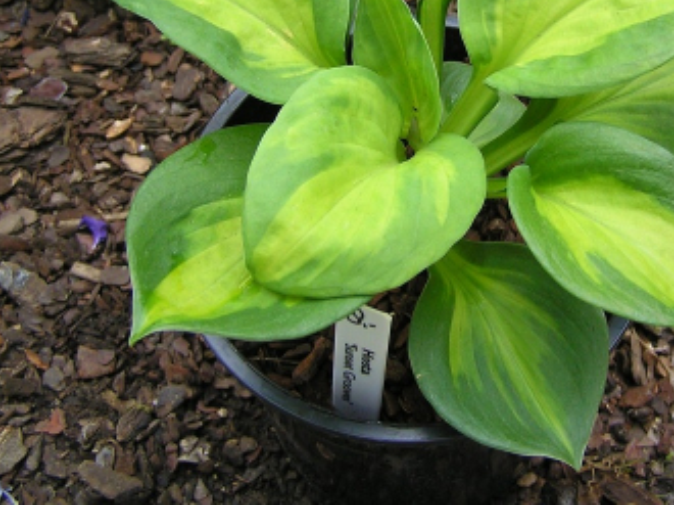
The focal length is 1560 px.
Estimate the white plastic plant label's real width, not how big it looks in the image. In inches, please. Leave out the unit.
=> 0.8
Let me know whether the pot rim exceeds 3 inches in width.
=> Yes
